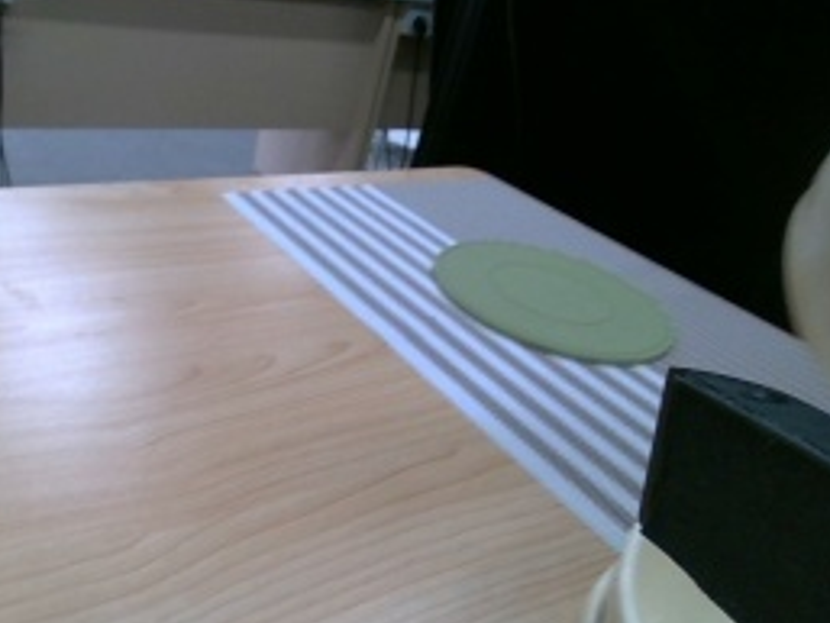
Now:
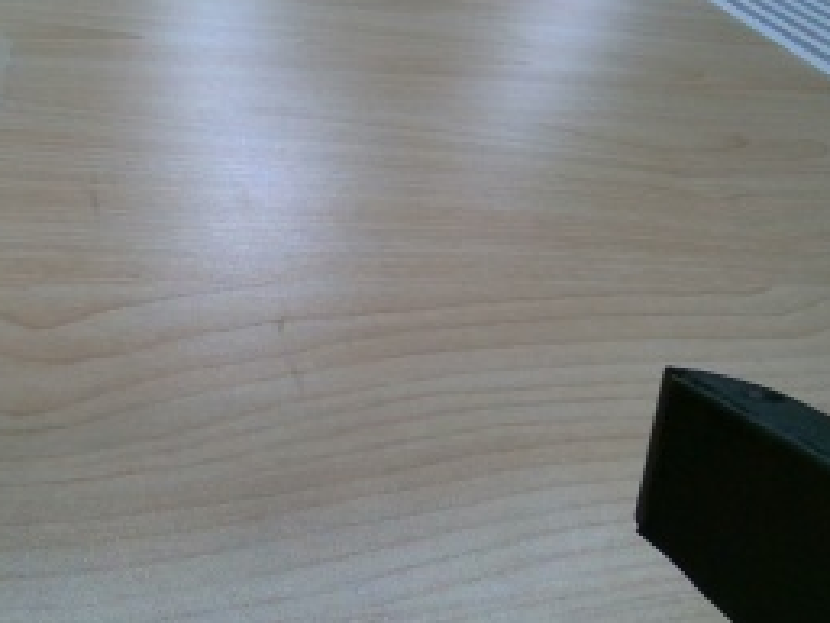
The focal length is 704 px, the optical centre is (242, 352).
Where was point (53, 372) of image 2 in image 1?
out of view
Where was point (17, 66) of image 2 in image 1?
out of view
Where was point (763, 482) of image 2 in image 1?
on the gripper
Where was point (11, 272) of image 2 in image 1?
out of view
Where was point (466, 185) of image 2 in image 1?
out of view
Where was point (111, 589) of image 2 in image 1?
out of view
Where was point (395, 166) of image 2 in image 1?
out of view
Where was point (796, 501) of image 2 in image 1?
on the gripper
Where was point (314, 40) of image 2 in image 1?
out of view
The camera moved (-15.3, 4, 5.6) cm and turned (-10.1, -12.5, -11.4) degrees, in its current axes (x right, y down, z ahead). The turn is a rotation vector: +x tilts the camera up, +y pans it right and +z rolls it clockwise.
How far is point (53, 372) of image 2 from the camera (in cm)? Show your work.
Same point in image 1: out of view, so can't triangulate
Depth ≈ 15.3 cm
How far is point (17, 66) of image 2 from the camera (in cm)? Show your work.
Same point in image 1: out of view, so can't triangulate
Depth ≈ 24.5 cm
